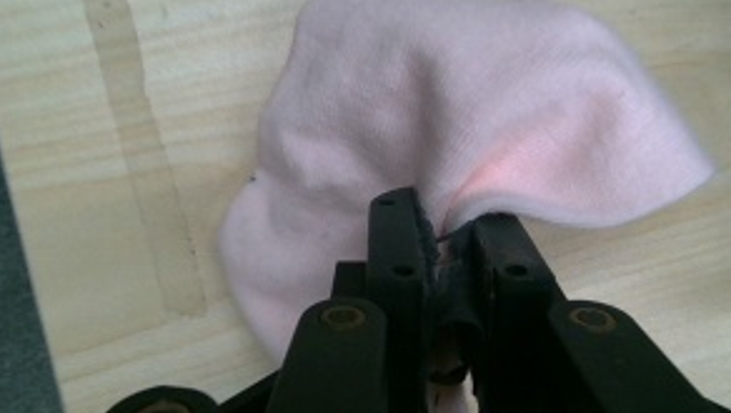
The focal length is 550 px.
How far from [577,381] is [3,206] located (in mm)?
860

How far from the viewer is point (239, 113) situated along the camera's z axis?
0.130 meters

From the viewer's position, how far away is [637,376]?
61 millimetres

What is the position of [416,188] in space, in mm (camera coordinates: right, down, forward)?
(10, -3, 103)

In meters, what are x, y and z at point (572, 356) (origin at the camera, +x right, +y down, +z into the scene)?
(0.025, 0.018, 0.064)

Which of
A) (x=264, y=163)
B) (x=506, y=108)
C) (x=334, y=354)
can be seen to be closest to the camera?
(x=334, y=354)

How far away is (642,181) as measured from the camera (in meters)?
0.101

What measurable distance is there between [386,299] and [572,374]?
27 mm

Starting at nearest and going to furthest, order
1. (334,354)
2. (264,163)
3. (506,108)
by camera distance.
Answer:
(334,354) < (506,108) < (264,163)

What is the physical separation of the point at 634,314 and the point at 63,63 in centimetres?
15.0

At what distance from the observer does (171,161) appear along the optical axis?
12.9 centimetres

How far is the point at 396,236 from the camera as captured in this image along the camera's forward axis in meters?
0.088

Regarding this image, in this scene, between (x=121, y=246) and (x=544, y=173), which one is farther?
(x=121, y=246)

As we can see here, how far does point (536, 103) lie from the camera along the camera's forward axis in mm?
97

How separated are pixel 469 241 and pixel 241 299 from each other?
0.052 metres

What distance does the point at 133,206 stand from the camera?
128 millimetres

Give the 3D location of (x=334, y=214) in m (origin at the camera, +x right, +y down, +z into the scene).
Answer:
(-0.006, 0.001, 0.106)

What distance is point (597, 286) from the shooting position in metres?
0.133

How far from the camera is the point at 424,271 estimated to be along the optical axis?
8.0 centimetres

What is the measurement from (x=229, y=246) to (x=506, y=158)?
60mm

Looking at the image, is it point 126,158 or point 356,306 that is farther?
point 126,158

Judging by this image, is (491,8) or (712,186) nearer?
(491,8)
